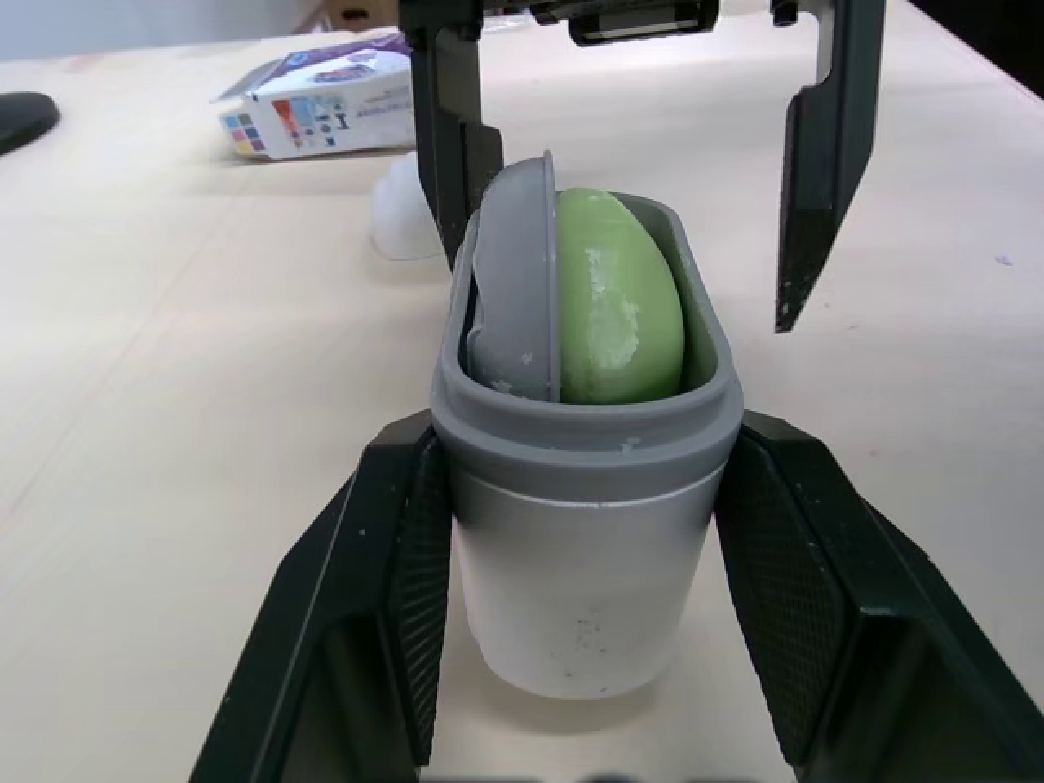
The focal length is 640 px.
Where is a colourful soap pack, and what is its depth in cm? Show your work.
Pixel: (318, 115)
Edge pixels: (311, 51), (320, 155)
Size in the image = sqrt((320 - 311)**2 + (155 - 51)**2) = 104 px
Actual size ~ 5.4 cm
Depth = focal length * actual size / size in the image = 640 * 5.4 / 104 = 33.2 cm
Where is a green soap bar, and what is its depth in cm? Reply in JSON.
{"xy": [622, 310], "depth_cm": 8.5}
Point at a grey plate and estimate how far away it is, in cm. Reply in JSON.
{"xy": [514, 278], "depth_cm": 8.6}
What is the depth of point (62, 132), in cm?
40.8
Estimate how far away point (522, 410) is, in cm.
7.6
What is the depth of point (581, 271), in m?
0.09
